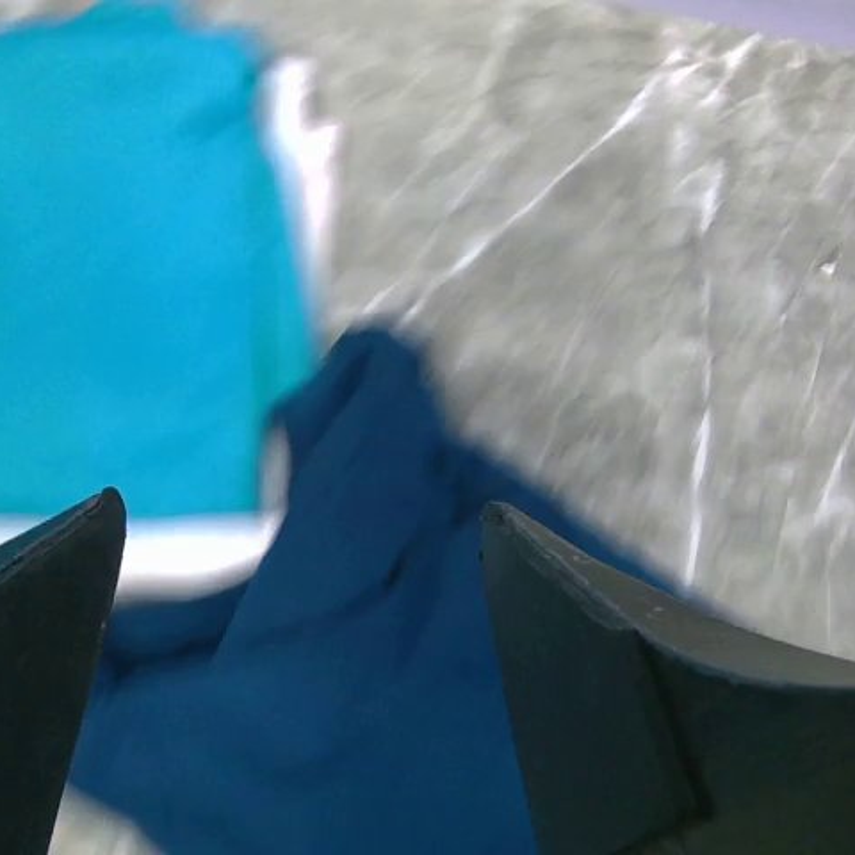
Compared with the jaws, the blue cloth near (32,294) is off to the left.
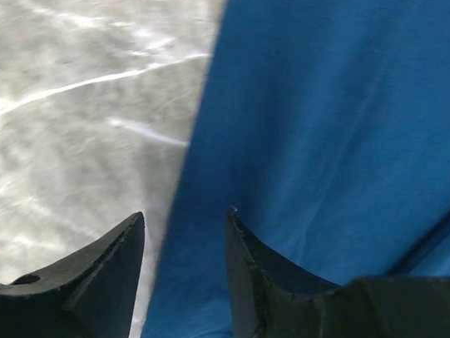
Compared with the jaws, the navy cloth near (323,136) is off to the right.
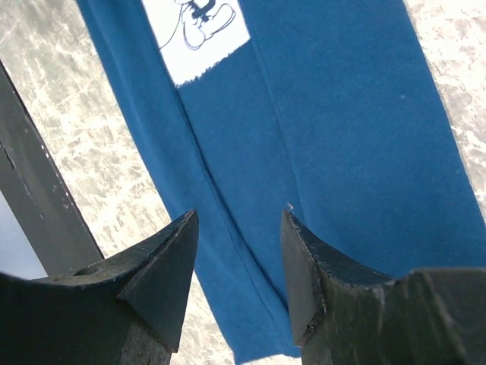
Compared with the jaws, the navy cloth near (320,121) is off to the right.
